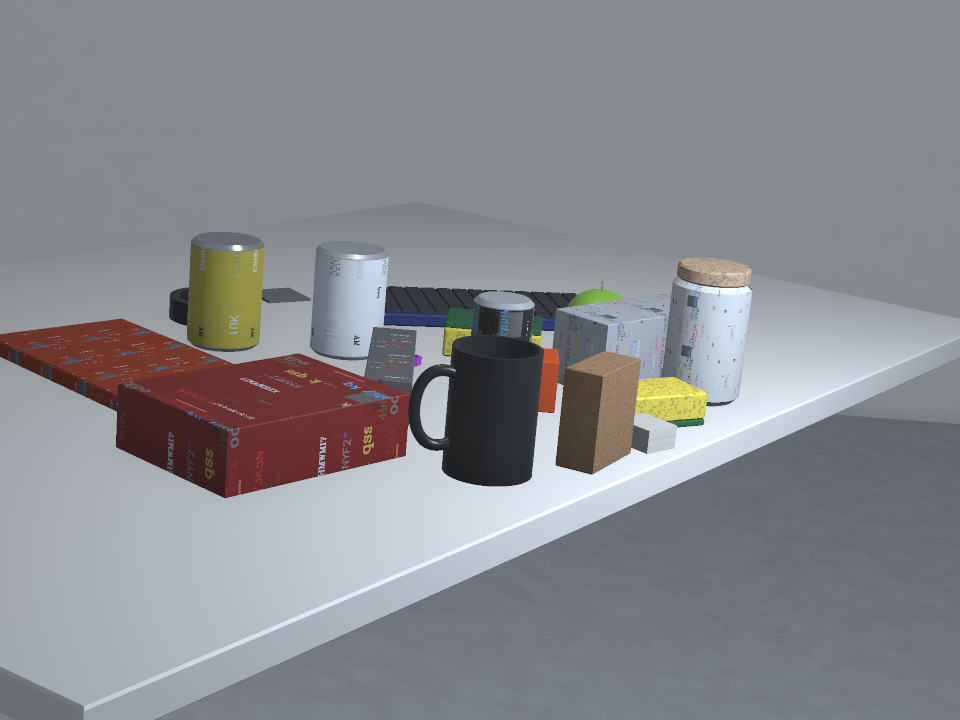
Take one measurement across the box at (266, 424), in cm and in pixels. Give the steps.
Physical size: about 24.1 cm
Edge pixels: (121, 449), (408, 401)
Apparent size = sqrt((408 - 121)^2 + (449 - 401)^2) = 291 px
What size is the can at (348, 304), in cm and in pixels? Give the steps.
Physical size: about 12.2 cm
Edge pixels: (345, 359), (353, 241)
Apparent size = sqrt((353 - 345)^2 + (359 - 241)^2) = 118 px
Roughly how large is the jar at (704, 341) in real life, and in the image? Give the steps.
Physical size: about 12.8 cm
Edge pixels: (699, 388), (715, 259)
Apparent size = sqrt((715 - 699)^2 + (388 - 259)^2) = 130 px
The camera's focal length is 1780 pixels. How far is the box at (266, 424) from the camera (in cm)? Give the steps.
Depth = focal length * physical size / apparent size = 1780 * 24.1 / 291 = 147.4 cm
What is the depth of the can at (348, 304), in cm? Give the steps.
Depth = focal length * physical size / apparent size = 1780 * 12.2 / 118 = 184.0 cm
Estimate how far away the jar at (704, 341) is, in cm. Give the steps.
Depth = focal length * physical size / apparent size = 1780 * 12.8 / 130 = 175.3 cm
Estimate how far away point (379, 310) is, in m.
1.811
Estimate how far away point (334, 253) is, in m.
1.783
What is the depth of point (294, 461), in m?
1.434
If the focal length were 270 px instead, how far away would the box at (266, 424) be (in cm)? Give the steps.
Depth = focal length * physical size / apparent size = 270 * 24.1 / 291 = 22.4 cm
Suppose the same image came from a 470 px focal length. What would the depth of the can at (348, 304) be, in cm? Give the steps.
Depth = focal length * physical size / apparent size = 470 * 12.2 / 118 = 48.6 cm
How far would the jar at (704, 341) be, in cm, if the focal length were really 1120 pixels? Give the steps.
Depth = focal length * physical size / apparent size = 1120 * 12.8 / 130 = 110.3 cm
